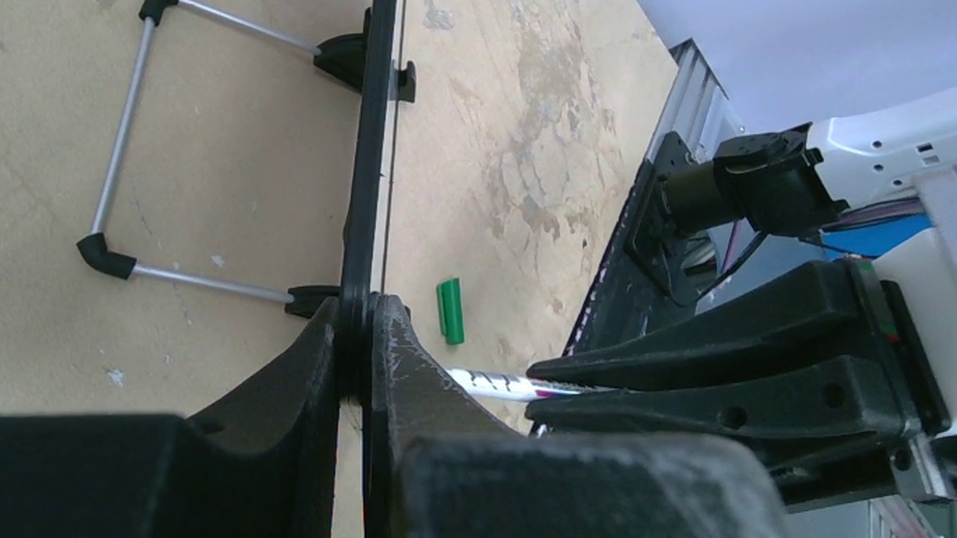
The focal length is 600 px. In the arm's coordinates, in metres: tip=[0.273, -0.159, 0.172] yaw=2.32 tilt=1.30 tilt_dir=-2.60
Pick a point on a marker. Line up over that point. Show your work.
Marker: pixel (493, 384)
Spot straight below the gripper: (164, 377)
Offset right in the picture ≈ 0.109 m
Offset up in the picture ≈ -0.005 m
Picture right, in the arm's axes = (cos(yaw), sin(yaw)) = (cos(2.32), sin(2.32)) = (-0.681, 0.732)
Picture up, in the arm's axes = (-sin(yaw), cos(yaw)) = (-0.732, -0.681)
Move = offset right × picture right + offset up × picture up = 0.109 × (-0.681, 0.732) + (-0.005) × (-0.732, -0.681) = (-0.071, 0.083) m
Goal = tip + move = (0.273, -0.159) + (-0.071, 0.083) = (0.202, -0.076) m
Distance to move = √((-0.071)² + 0.083²) = 0.109 m
Already lined up (within 0.02 m)? 0.109 ≥ 0.02, so no
